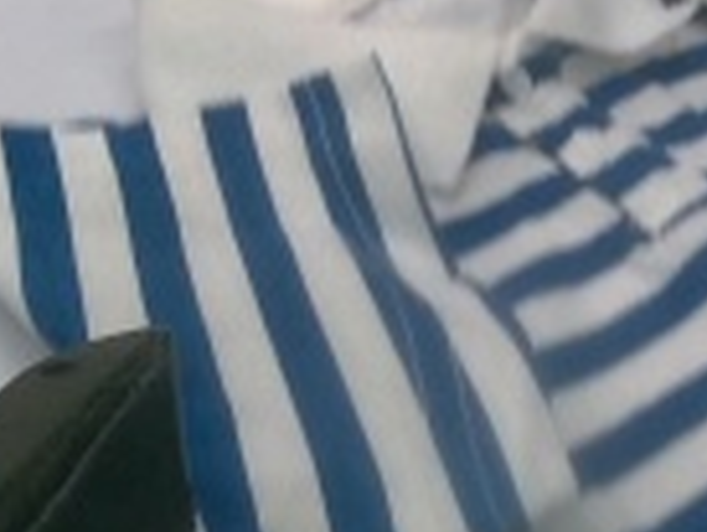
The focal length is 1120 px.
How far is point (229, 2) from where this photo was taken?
0.808 ft

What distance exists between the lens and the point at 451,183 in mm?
228

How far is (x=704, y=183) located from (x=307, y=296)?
0.301ft

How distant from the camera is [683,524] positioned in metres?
0.17

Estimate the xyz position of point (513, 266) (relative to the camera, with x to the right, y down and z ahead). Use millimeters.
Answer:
(32, 0, 217)

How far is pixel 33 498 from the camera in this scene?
3.03 inches

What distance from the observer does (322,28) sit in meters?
0.25

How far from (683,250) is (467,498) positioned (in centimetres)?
8.0

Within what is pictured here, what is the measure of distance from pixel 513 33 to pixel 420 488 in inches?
4.64

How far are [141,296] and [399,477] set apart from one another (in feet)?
0.19

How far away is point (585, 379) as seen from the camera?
19.6cm

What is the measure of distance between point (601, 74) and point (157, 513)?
0.625 feet

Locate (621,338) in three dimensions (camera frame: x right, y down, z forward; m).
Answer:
(0.050, 0.013, 0.203)

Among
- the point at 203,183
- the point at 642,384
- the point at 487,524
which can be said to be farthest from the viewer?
the point at 203,183

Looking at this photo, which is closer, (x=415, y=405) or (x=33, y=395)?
(x=33, y=395)

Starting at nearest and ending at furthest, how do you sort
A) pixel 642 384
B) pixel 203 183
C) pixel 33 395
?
1. pixel 33 395
2. pixel 642 384
3. pixel 203 183

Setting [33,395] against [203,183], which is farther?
[203,183]

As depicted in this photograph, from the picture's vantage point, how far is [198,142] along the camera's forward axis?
8.91 inches

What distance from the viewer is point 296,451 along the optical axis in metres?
0.17

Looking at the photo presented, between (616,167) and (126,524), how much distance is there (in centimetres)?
16.7

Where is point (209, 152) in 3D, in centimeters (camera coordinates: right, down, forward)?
(-2.7, -2.2, 22.4)

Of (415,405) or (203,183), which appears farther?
(203,183)

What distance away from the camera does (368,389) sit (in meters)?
0.18
